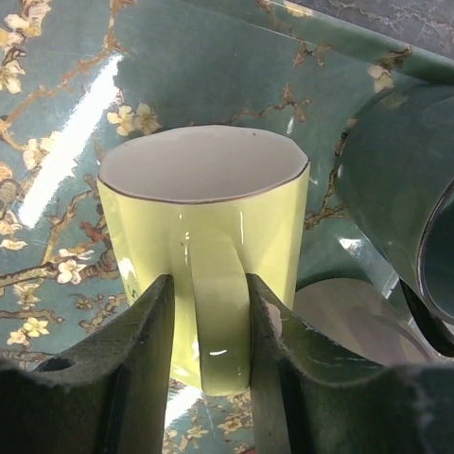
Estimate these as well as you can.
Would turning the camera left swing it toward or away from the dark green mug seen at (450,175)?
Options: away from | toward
away from

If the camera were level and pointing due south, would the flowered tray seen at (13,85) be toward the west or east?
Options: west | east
east

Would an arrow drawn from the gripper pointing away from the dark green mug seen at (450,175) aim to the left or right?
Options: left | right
left

